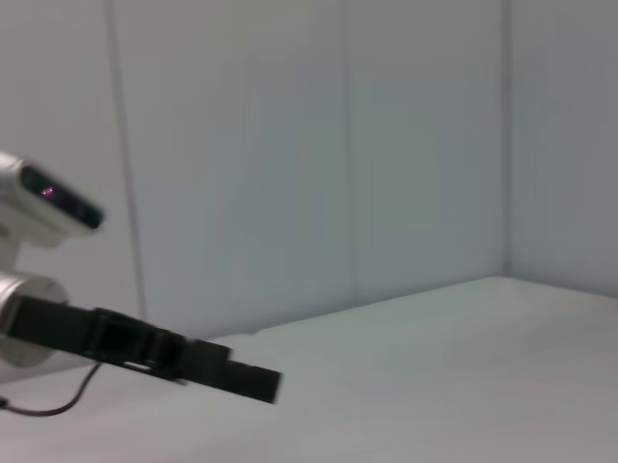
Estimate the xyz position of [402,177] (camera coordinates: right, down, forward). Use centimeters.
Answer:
(16.5, -10.7, 110.1)

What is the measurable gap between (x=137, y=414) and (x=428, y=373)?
34.7 centimetres

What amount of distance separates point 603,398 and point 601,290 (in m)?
0.477

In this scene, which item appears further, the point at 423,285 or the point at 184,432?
the point at 423,285

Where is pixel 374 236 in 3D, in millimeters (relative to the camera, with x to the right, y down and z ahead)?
(111, 6, 1083)

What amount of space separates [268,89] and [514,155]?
0.556 metres

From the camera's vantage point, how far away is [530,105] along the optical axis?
1157 millimetres

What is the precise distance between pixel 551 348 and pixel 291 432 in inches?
16.17

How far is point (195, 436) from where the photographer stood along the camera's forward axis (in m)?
0.595

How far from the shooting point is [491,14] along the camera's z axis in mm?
1168

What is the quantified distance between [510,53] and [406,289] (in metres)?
0.522

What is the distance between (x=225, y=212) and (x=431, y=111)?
0.457 meters

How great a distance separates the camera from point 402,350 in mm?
817

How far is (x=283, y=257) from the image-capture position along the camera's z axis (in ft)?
3.247

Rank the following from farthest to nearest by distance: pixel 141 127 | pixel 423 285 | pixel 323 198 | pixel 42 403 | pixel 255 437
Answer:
pixel 423 285 > pixel 323 198 > pixel 141 127 > pixel 42 403 > pixel 255 437

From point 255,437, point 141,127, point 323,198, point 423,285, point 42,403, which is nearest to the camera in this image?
point 255,437

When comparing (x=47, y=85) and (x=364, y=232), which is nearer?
(x=47, y=85)

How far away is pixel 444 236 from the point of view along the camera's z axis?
3.847 ft

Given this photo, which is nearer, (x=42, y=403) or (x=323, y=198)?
(x=42, y=403)

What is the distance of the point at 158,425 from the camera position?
2.053 ft

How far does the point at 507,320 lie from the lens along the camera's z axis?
0.942m

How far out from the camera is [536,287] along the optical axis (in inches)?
45.06

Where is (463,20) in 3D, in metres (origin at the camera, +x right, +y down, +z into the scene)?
(0.288, -0.411, 1.137)
